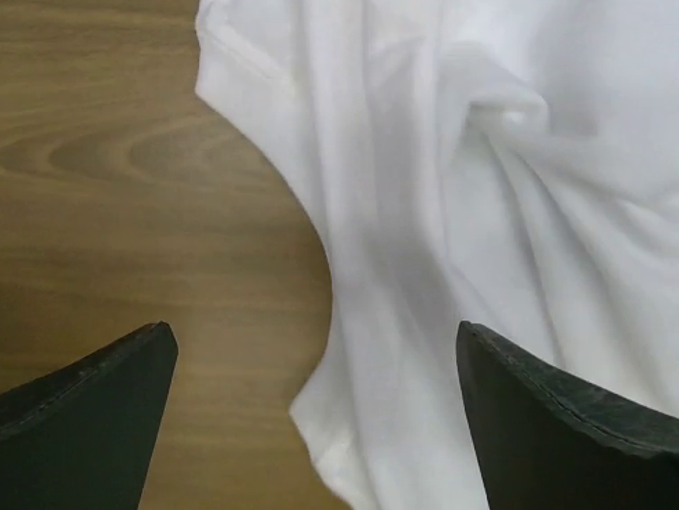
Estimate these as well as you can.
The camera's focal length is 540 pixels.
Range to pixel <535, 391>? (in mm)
93mm
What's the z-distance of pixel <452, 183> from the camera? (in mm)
219mm
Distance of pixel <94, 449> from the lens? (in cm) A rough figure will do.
10cm
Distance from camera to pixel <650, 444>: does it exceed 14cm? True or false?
false
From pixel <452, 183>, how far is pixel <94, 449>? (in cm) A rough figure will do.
16cm
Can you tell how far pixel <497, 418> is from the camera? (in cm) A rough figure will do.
12cm
